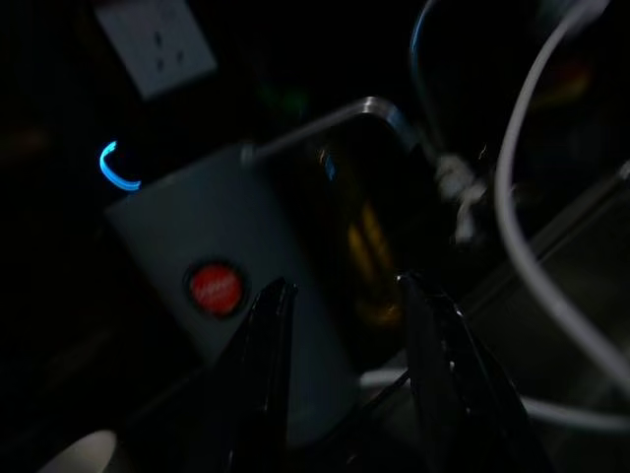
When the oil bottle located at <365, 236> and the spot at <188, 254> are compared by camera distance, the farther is the oil bottle located at <365, 236>.
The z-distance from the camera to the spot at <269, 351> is 7 cm.
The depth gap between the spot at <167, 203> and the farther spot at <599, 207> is 26 cm.
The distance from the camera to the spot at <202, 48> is 40 cm.
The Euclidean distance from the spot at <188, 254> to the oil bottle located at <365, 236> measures 19 cm.
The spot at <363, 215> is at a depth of 39 cm.
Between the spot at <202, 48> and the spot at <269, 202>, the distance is 22 cm.
